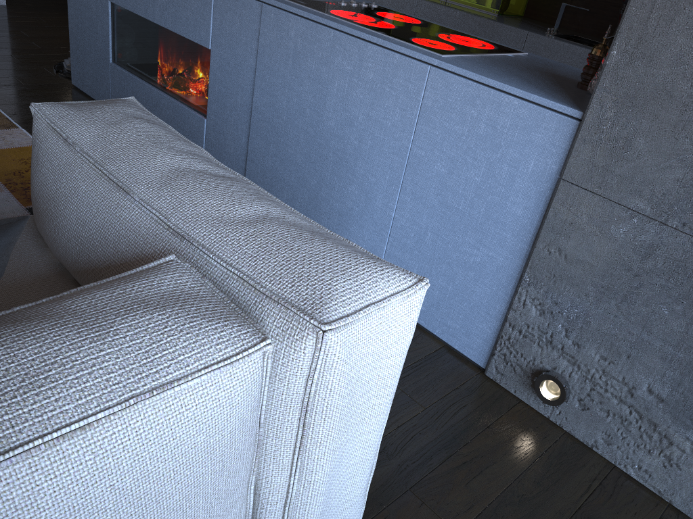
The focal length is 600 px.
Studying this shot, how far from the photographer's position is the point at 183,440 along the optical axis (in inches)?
29.7

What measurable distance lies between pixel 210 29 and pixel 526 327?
172 cm

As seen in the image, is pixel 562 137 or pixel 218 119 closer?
pixel 562 137

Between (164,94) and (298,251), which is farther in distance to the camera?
(164,94)

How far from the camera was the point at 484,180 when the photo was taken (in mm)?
1710

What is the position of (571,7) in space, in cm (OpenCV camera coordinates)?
(162, -185, 432)

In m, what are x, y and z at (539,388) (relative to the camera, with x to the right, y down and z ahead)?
(0.55, 0.36, 1.71)

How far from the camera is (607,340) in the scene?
1.56 metres

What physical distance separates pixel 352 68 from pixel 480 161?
1.83 ft

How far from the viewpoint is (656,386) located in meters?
1.50

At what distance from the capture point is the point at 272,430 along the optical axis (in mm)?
968

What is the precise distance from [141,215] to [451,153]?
3.21ft

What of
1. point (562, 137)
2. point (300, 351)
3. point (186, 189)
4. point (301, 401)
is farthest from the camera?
point (562, 137)

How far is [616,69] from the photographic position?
4.52 ft

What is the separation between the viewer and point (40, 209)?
1.31 m

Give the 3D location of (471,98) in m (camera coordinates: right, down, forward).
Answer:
(0.35, -0.46, 1.67)

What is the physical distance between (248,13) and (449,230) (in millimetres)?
1157

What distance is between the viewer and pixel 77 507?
2.18 ft

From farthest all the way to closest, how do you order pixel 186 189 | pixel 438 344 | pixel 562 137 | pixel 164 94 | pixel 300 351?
pixel 164 94, pixel 438 344, pixel 562 137, pixel 186 189, pixel 300 351

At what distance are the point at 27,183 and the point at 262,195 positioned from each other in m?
1.63

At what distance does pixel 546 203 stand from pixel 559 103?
0.26 metres

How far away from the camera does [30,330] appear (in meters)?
0.72

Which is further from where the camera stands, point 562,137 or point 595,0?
point 595,0
